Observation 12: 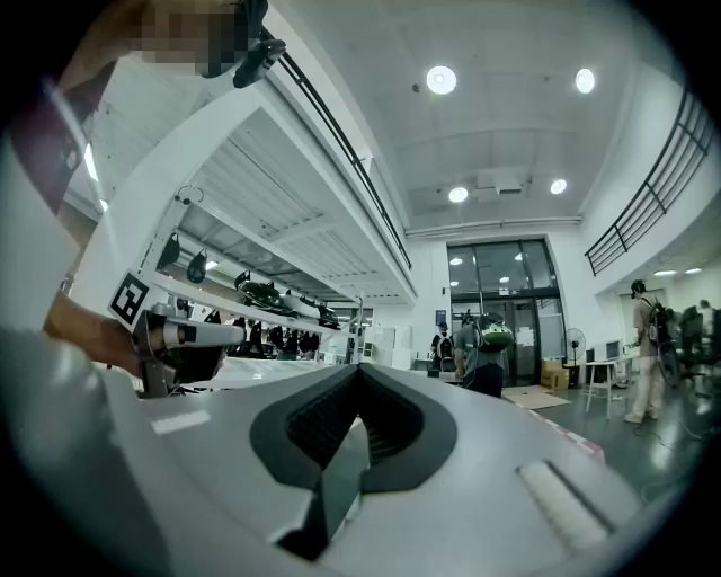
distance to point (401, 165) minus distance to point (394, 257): 1.0 metres
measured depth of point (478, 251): 5.0 metres
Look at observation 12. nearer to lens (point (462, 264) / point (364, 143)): point (364, 143)
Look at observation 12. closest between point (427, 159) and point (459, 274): point (427, 159)
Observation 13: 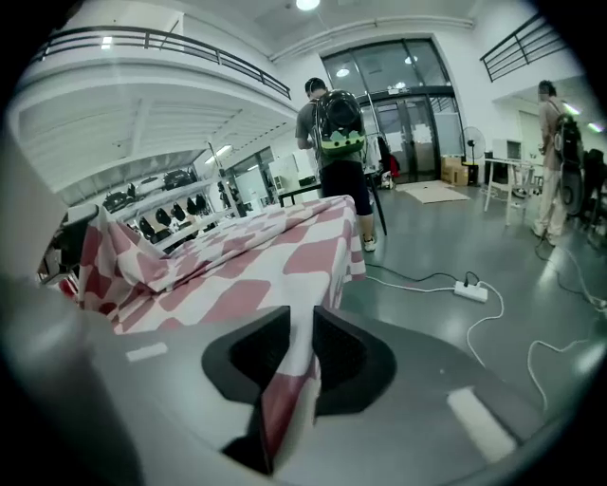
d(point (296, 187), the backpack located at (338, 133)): 3.6 metres
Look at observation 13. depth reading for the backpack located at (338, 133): 0.8 metres
